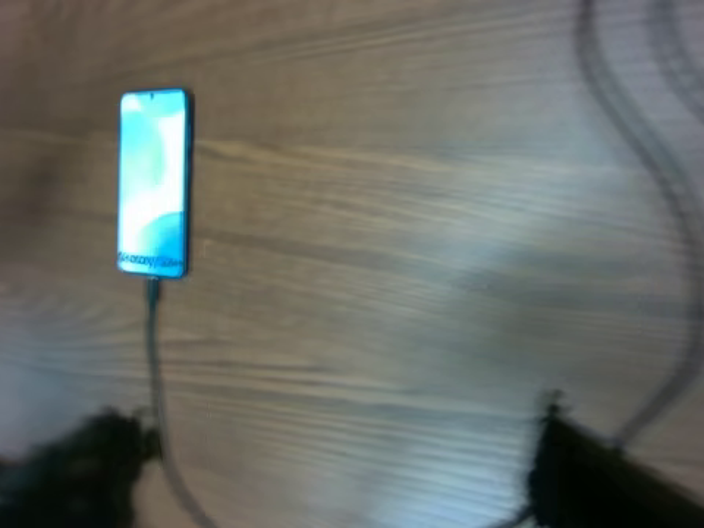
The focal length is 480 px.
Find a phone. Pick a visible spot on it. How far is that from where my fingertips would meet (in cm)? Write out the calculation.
Where the fingertips would meet: pixel (340, 436), depth ≈ 9.5 cm
Phone: pixel (156, 147), depth ≈ 40.6 cm
Forward = object depth - fingertip depth = 40.6 - 9.5 = 31.1 cm
Right of the fingertips ≈ -15.9 cm
Down from the fingertips ≈ -13.3 cm
Distance = √(forward² + right² + down²) = √(31.1² + (-15.9)² + (-13.3)²) = 37.4 cm
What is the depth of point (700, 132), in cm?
27.1
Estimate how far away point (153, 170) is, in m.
0.409
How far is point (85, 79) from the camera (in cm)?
44.3
